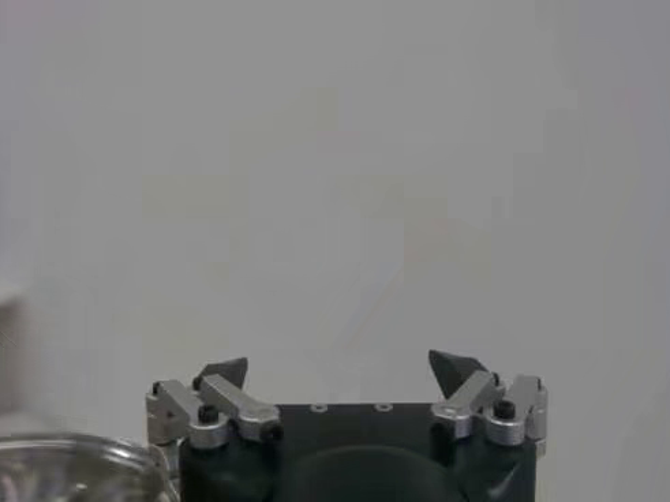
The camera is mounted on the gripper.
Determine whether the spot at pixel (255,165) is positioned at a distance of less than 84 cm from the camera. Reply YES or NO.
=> YES
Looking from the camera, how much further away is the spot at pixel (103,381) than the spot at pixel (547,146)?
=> Looks like 28.2 cm.
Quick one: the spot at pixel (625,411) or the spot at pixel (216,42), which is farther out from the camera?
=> The more distant is the spot at pixel (216,42).
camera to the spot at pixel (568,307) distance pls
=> I'd estimate 44.6 cm.
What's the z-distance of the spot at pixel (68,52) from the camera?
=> It's about 80.1 cm away.
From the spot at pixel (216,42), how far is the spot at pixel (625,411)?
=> Approximately 67.8 cm.
